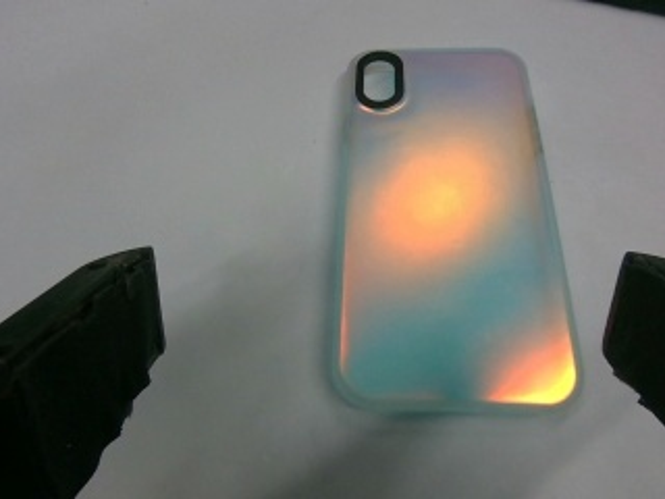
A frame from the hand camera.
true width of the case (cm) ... 7.8
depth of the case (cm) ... 14.7
